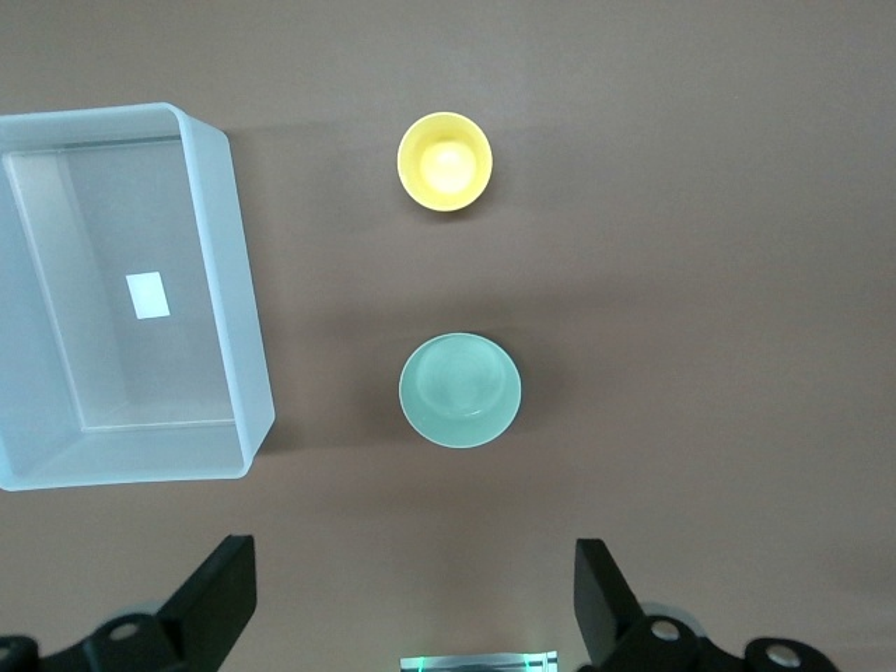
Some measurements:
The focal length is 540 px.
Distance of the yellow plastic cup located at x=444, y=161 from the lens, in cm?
51.1 cm.

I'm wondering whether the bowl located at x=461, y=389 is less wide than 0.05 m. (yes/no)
No.

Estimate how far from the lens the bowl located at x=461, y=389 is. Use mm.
579 mm.

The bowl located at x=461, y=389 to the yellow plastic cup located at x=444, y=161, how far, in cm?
23.2 cm.

